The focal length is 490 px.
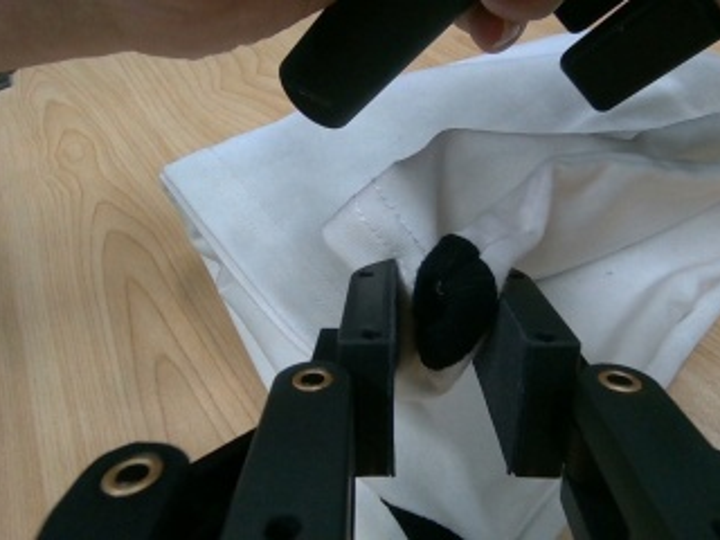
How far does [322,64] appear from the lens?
11.8 cm

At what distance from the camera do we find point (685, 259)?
0.497 feet

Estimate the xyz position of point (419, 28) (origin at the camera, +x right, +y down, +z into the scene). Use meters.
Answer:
(0.013, -0.054, 0.108)

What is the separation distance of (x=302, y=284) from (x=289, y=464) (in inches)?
4.25

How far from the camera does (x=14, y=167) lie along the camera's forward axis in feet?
1.006

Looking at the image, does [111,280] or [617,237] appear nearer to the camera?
[617,237]

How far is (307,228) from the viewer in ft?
0.570

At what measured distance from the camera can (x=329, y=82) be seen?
0.120 metres

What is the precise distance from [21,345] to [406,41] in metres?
0.193

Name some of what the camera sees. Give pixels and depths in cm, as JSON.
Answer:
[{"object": "cloth", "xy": [275, 212], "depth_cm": 17.9}]

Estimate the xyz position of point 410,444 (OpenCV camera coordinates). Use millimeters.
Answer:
(12, 41, 115)

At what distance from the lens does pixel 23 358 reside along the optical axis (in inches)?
7.84

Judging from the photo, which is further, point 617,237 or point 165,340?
point 165,340

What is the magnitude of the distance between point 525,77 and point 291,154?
10.3 cm

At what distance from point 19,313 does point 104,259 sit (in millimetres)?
40

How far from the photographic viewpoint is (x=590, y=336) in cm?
13.0

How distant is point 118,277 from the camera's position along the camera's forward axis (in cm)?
21.7

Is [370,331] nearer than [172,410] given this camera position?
Yes
